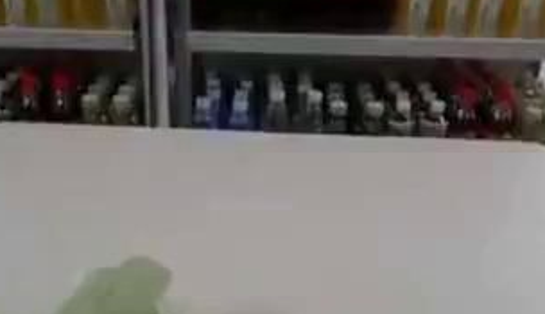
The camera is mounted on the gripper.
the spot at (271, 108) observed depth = 1347 mm
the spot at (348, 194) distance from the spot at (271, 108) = 859 mm
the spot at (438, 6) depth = 1296 mm
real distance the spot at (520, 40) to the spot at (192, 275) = 1126 mm
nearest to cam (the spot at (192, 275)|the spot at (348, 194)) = The spot at (192, 275)
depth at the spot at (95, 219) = 441 mm
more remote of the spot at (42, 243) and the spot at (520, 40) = The spot at (520, 40)
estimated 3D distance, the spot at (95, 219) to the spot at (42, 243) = 46 mm
